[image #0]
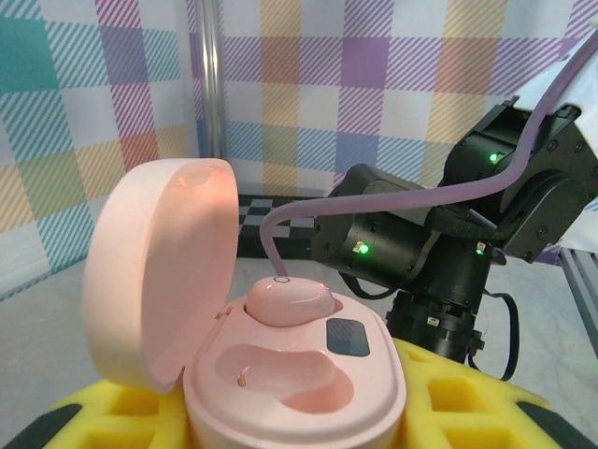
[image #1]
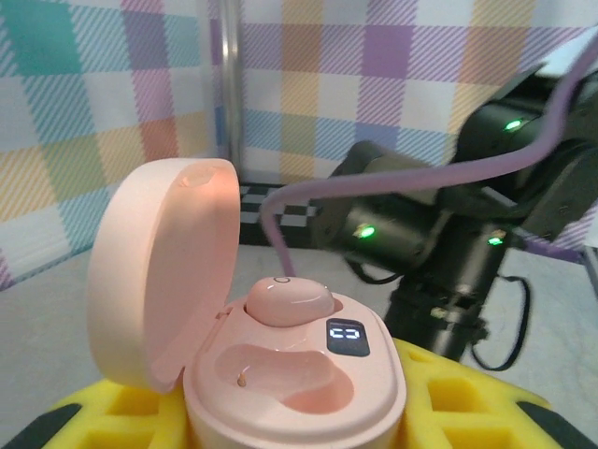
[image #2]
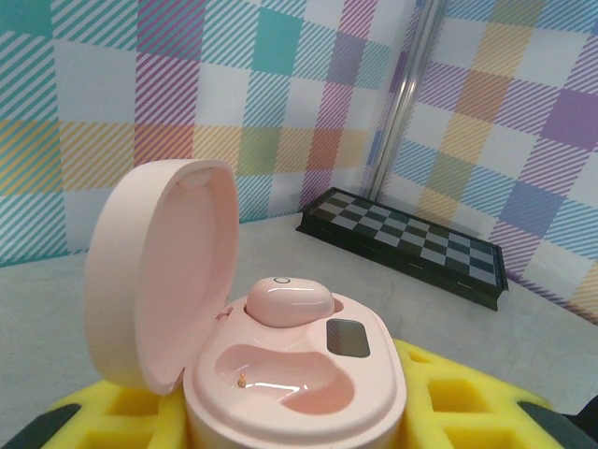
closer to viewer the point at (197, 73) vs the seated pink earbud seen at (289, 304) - The seated pink earbud seen at (289, 304)
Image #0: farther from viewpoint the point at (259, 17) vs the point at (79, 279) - The point at (259, 17)
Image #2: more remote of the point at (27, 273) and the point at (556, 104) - The point at (556, 104)
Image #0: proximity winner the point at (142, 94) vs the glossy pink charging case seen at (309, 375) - The glossy pink charging case seen at (309, 375)
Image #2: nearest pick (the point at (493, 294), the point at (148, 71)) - The point at (148, 71)
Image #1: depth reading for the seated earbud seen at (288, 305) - 8.0cm
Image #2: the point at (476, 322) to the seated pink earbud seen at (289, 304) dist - 53.7cm
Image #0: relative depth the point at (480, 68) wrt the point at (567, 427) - 56.0cm
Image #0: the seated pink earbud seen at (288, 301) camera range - 8.1cm
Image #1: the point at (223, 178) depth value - 8.5cm
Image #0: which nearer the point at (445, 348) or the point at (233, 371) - The point at (233, 371)
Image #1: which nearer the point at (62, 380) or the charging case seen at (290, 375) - The charging case seen at (290, 375)
